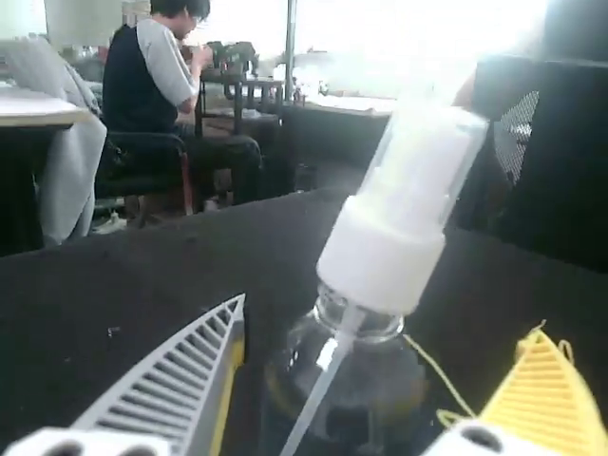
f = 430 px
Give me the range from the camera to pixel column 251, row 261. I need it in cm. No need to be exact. 41 cm
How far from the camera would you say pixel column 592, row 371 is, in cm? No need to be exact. 27 cm
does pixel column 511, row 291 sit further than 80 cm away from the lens Nope
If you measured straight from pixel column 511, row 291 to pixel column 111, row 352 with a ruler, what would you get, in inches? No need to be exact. 12 in
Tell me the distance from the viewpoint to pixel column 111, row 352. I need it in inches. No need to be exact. 11 in
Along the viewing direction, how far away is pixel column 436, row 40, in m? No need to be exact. 2.17 m
